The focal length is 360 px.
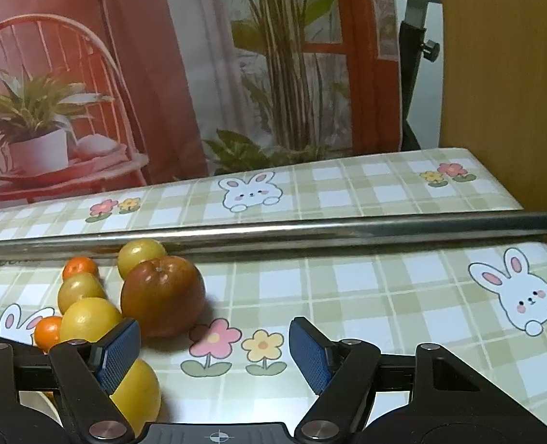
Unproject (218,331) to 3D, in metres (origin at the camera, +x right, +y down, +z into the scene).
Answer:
(-0.045, 0.090, 0.288)

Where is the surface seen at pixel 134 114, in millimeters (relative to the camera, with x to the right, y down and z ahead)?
(-263, -211, 640)

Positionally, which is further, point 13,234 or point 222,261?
point 13,234

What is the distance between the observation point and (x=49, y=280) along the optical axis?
0.354 m

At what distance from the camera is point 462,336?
25.2 cm

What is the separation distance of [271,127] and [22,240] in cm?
48.8

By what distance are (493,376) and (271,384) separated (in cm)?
17.1

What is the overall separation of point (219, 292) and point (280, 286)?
0.182 ft

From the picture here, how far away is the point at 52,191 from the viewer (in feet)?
2.314

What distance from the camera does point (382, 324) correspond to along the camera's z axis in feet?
0.902

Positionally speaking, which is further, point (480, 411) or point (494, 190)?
point (494, 190)

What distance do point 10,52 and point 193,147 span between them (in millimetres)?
433

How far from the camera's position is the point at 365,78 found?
0.639m

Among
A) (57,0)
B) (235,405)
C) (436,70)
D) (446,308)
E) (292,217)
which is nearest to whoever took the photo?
(235,405)

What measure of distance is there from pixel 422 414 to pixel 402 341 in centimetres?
21.9

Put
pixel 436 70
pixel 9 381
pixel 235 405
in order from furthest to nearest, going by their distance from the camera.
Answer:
pixel 436 70 → pixel 235 405 → pixel 9 381

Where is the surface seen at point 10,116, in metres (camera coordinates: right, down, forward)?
(-0.536, -0.232, 0.585)

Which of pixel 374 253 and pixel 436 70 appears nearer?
pixel 374 253

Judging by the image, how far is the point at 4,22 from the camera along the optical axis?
46.9 centimetres

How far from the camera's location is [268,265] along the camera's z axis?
34.4cm

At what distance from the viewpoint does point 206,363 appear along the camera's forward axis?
0.262 metres

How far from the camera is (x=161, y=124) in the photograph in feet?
2.167

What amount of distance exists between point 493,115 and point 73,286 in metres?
0.565
